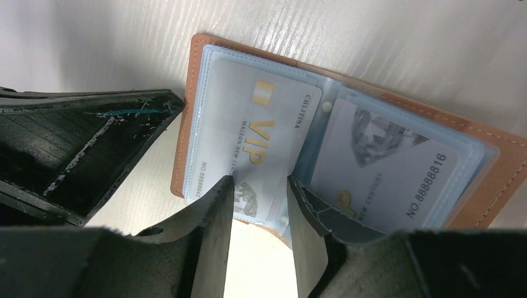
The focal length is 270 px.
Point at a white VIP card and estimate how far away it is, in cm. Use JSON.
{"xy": [258, 107], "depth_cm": 13.8}
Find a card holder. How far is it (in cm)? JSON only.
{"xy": [494, 176], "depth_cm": 11.4}
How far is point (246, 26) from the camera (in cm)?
13.4
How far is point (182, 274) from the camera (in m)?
0.057
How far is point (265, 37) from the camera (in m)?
0.133
